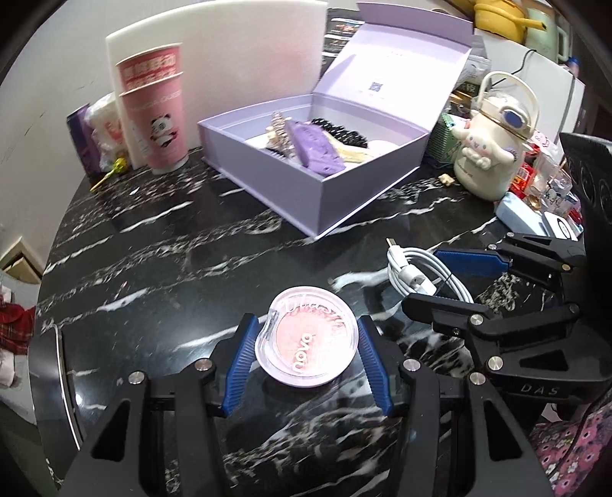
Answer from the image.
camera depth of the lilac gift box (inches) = 10.9
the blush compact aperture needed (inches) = 1.9
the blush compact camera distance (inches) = 4.5
